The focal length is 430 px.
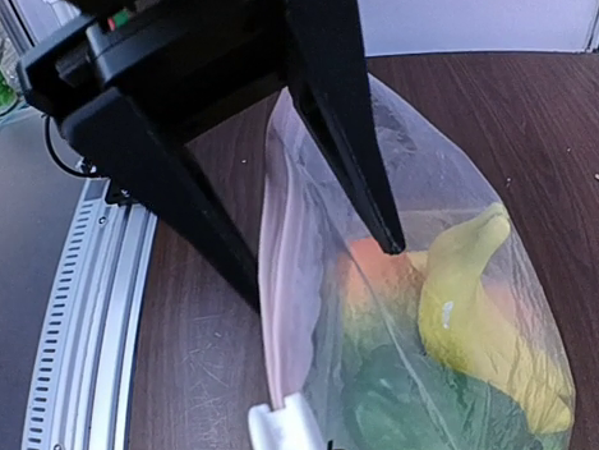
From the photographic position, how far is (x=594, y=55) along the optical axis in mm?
587

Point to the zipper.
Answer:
[280,318]

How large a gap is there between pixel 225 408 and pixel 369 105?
0.319 meters

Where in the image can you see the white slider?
(288, 445)

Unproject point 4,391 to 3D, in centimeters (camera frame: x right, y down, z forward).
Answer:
(-33.4, 18.2, 38.4)

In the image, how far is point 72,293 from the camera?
1.471 feet

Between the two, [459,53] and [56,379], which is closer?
[56,379]

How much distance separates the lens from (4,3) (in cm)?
54.5

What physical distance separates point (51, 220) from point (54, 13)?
0.362 m

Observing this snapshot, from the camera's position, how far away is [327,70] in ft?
0.358

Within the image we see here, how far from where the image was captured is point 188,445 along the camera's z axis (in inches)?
13.26

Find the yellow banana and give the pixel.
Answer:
[470,306]

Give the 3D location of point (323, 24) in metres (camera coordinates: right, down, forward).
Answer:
(0.006, -0.052, 0.105)

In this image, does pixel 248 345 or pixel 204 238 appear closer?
pixel 204 238

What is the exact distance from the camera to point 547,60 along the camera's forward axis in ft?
1.924

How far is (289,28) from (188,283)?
367 mm

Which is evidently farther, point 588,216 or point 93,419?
point 588,216

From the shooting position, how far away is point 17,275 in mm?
478

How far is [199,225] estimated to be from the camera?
115mm

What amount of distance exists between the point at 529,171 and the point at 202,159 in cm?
40.3
